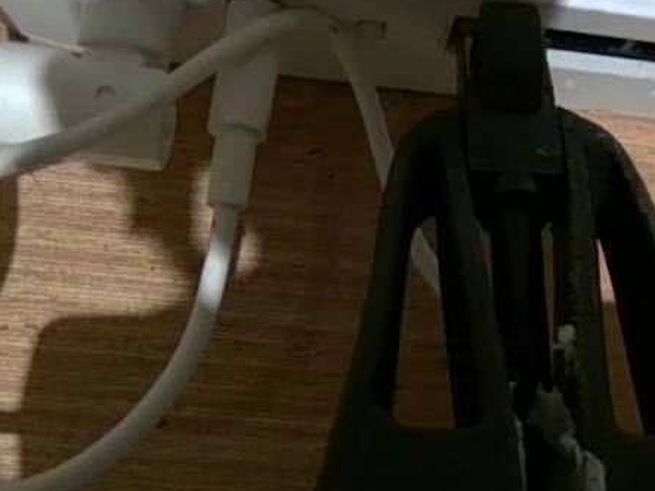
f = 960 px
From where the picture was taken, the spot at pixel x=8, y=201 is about 15cm away.
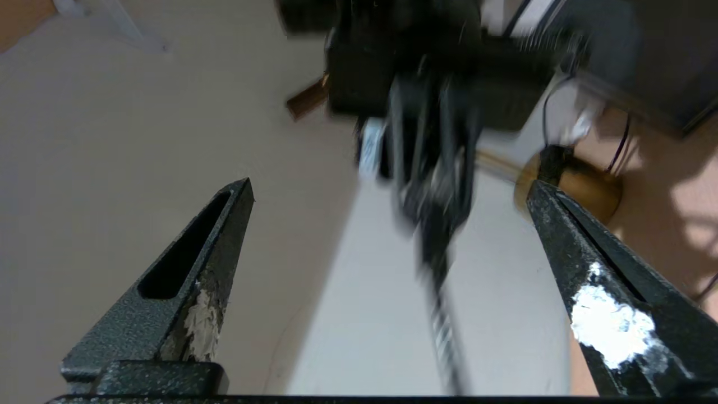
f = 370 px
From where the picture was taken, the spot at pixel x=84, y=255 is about 45cm away.
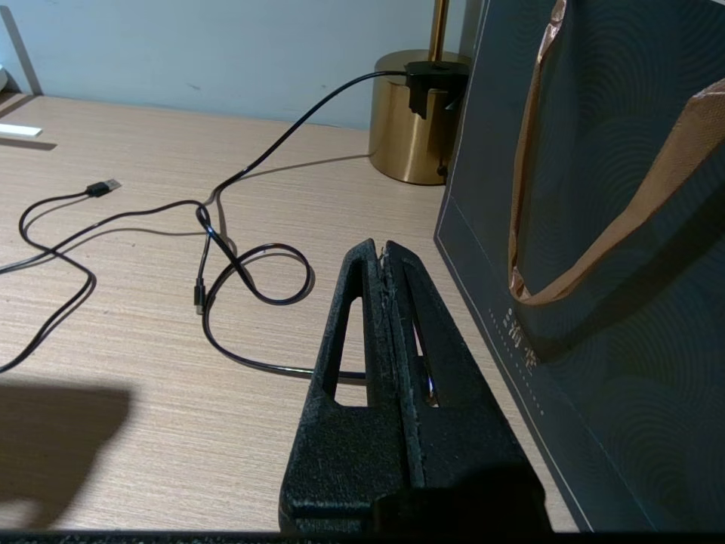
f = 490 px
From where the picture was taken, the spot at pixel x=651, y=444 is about 23cm away.
